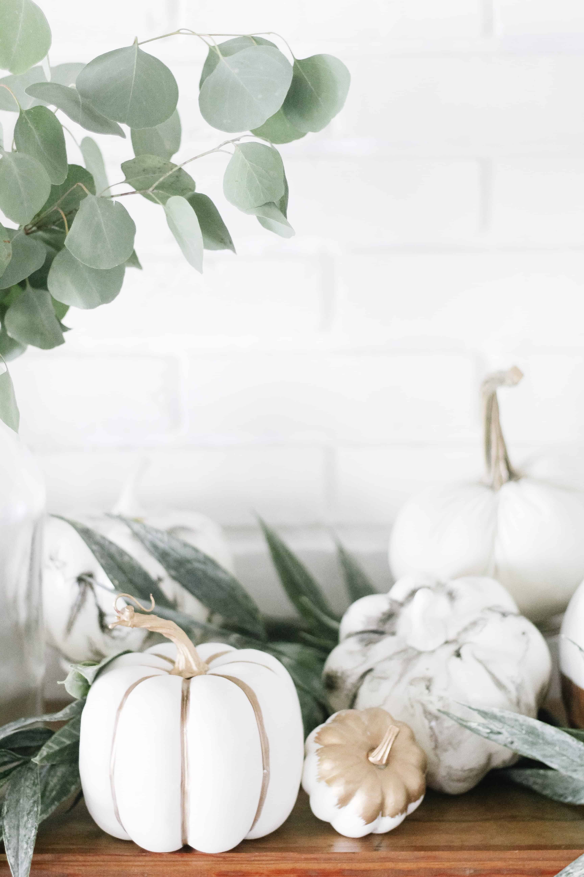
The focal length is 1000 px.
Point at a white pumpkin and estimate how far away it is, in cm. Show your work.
Pixel: (191, 743)
Edge pixels: (81, 729), (301, 759)
Size in pixels = √((301 − 81)² + (759 − 729)²) = 222 px
Physical size ≈ 11.2 cm
Distance from the camera = focal length × physical size / size in pixels = 1000 × 11.2 / 222 = 50.5 cm
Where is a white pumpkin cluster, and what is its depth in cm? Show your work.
Pixel: (441, 666)
Edge pixels: (341, 623), (536, 710)
Size in pixels = √((536 − 341)² + (710 − 623)²) = 214 px
Physical size ≈ 12.4 cm
Distance from the camera = focal length × physical size / size in pixels = 1000 × 12.4 / 214 = 57.9 cm
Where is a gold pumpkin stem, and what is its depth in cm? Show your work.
Pixel: (495, 430)
Edge pixels: (496, 489), (497, 372)
Size in pixels = √((497 − 496)² + (489 − 372)²) = 117 px
Physical size ≈ 7.9 cm
Distance from the camera = focal length × physical size / size in pixels = 1000 × 7.9 / 117 = 67.5 cm
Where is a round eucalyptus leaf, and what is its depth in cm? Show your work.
Pixel: (130, 87)
Edge pixels: (81, 71), (176, 103)
Size in pixels = √((176 − 81)² + (103 − 71)²) = 100 px
Physical size ≈ 4.7 cm
Distance from the camera = focal length × physical size / size in pixels = 1000 × 4.7 / 100 = 47.0 cm
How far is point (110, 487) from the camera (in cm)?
77.0
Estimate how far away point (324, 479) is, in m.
0.773
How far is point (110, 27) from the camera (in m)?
0.725
